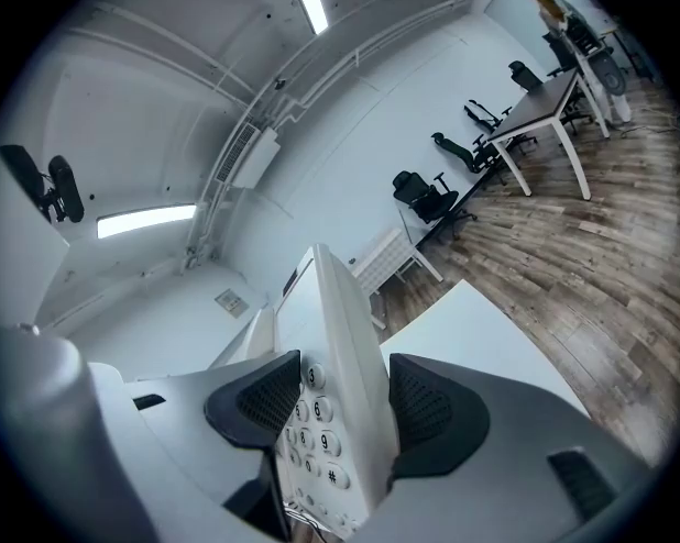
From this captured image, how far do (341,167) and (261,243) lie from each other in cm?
199.9

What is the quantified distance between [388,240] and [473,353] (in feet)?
4.67

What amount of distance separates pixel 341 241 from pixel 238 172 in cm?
190.9

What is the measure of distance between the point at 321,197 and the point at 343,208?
0.41 metres

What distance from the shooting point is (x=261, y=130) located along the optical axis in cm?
179.1

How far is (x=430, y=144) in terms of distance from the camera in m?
2.00

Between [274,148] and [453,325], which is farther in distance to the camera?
[274,148]

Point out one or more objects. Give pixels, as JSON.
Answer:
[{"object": "buttons", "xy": [310, 441]}]

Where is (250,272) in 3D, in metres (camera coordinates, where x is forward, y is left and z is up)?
(3.267, 1.891, -0.010)

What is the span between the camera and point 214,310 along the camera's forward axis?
2.38 m

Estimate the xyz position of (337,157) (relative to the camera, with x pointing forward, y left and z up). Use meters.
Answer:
(2.331, 0.048, 1.804)

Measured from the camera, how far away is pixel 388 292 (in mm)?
2493

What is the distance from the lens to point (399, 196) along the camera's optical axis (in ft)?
7.46

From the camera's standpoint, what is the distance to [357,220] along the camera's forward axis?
8.610ft

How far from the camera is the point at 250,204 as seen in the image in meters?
2.79

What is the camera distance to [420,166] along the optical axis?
215.9cm

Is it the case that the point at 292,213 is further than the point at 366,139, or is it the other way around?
the point at 292,213

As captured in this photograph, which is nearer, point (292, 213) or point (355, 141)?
point (355, 141)
